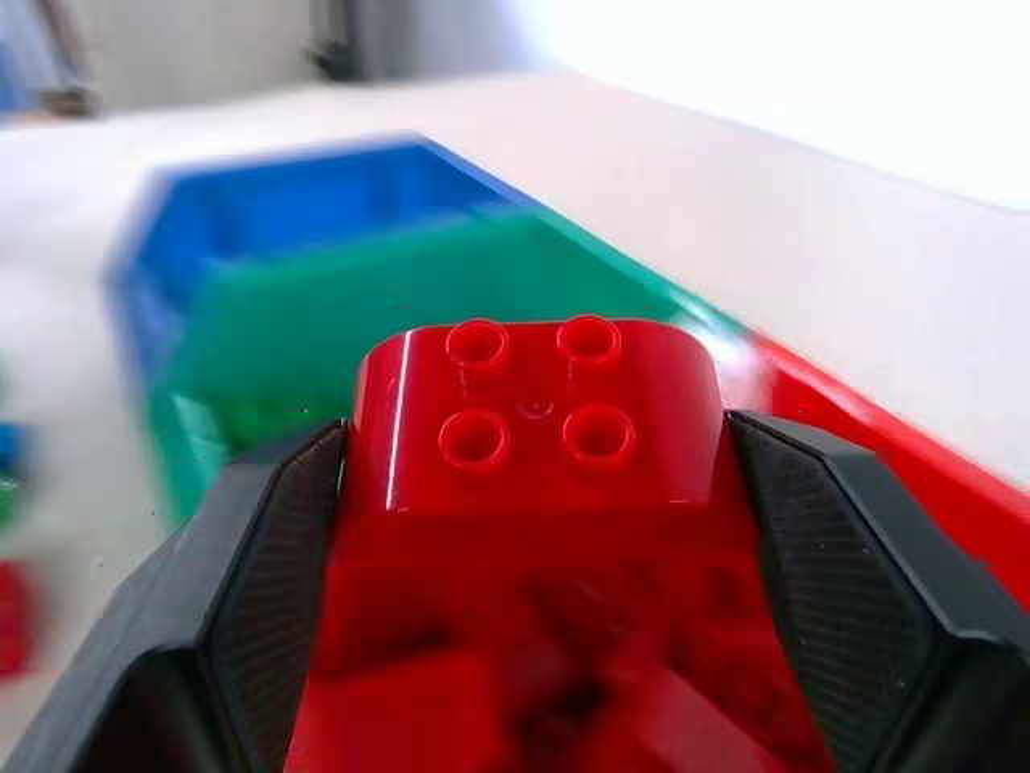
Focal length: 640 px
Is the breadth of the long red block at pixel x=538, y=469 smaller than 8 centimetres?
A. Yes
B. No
A. Yes
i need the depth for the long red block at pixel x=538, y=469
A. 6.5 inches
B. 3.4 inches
B. 3.4 inches
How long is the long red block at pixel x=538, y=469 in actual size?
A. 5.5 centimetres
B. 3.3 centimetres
A. 5.5 centimetres
